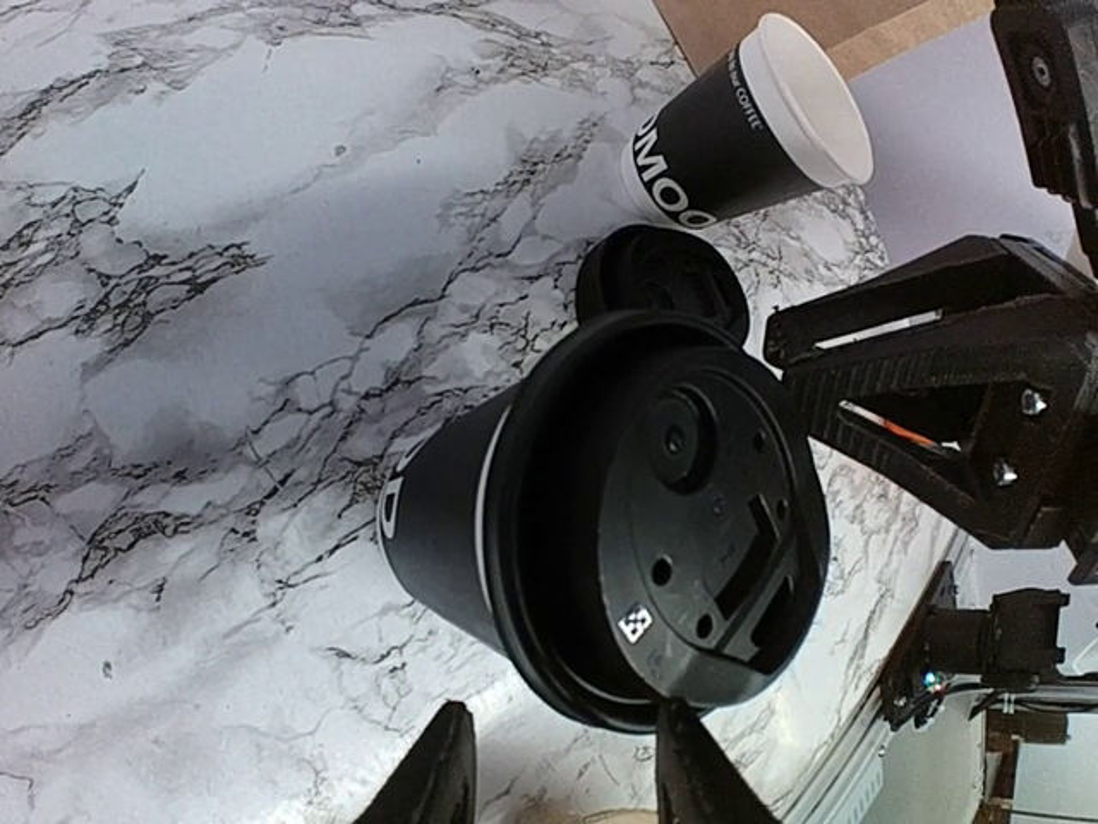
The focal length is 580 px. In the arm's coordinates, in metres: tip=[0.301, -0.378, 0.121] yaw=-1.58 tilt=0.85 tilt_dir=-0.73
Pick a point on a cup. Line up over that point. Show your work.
Cup: pixel (764, 133)
Where the gripper would land: (565, 724)
Offset right in the picture ≈ 0.122 m
Offset up in the picture ≈ 0.191 m
Picture right, in the arm's axes = (cos(yaw), sin(yaw)) = (cos(-1.58), sin(-1.58)) = (-0.009, -1.000)
Picture up, in the arm's axes = (-sin(yaw), cos(yaw)) = (1.000, -0.009)
Move = offset right × picture right + offset up × picture up = 0.122 × (-0.009, -1.000) + 0.191 × (1.000, -0.009) = (0.190, -0.124) m
Goal = tip + move = (0.301, -0.378) + (0.190, -0.124) = (0.491, -0.502) m
Length of the move = √(0.190² + (-0.124)²) = 0.227 m
Already lined up (within 0.02 m)? 0.227 ≥ 0.02, so no
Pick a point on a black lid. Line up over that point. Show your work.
Black lid: pixel (645, 266)
Where the gripper would land: (565, 724)
Offset right in the picture ≈ 0.110 m
Offset up in the picture ≈ 0.146 m
Picture right, in the arm's axes = (cos(yaw), sin(yaw)) = (cos(-1.58), sin(-1.58)) = (-0.009, -1.000)
Picture up, in the arm's axes = (-sin(yaw), cos(yaw)) = (1.000, -0.009)
Move = offset right × picture right + offset up × picture up = 0.110 × (-0.009, -1.000) + 0.146 × (1.000, -0.009) = (0.145, -0.111) m
Goal = tip + move = (0.301, -0.378) + (0.145, -0.111) = (0.446, -0.489) m
Length of the move = √(0.145² + (-0.111)²) = 0.183 m
Already lined up (within 0.02 m)? 0.183 ≥ 0.02, so no
